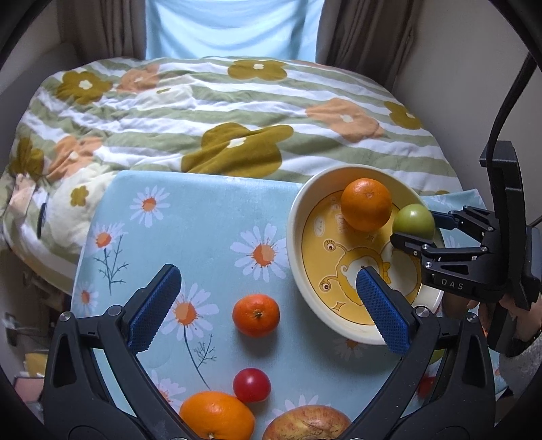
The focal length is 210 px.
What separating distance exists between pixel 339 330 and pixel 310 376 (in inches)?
2.42

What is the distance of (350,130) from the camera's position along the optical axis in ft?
2.013

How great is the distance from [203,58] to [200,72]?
0.212 m

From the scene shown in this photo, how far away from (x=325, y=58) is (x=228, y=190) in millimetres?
1290

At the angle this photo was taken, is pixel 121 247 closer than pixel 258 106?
Yes

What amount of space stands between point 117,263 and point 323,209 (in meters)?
0.238

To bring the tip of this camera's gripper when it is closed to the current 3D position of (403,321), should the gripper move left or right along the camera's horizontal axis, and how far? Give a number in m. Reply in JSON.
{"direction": "right", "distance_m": 0.053}

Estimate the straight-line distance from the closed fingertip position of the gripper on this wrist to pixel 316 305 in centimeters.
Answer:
5.9

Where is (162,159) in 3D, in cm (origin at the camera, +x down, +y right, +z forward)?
(-12.8, -29.2, 50.3)

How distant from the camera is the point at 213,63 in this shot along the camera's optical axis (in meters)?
0.774

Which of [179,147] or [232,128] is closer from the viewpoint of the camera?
[179,147]

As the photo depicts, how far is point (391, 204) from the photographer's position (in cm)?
19.7

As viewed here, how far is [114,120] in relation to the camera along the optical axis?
0.589 m

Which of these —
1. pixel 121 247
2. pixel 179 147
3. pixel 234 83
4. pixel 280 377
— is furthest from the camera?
pixel 234 83

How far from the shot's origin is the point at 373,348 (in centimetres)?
15.7

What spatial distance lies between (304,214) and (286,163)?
31.7 cm

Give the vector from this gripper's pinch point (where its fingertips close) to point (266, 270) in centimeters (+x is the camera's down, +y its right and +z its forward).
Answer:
(2.7, -0.3, 6.5)

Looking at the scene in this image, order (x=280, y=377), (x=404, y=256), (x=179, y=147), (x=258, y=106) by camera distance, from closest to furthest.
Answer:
(x=280, y=377) → (x=404, y=256) → (x=179, y=147) → (x=258, y=106)

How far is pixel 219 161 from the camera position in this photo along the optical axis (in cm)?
48.1

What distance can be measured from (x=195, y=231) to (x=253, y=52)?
4.390 feet

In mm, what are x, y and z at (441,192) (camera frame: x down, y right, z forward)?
(-46, 556, 507)

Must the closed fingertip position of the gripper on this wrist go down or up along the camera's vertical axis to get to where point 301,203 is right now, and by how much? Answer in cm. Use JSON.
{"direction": "up", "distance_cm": 3.8}

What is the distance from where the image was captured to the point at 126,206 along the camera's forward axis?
212 mm

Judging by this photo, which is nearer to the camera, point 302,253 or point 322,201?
point 302,253

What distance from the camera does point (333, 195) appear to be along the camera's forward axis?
0.239 metres

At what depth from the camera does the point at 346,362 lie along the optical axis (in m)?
0.150

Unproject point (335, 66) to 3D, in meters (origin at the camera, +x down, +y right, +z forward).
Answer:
(-0.913, 0.424, 1.087)
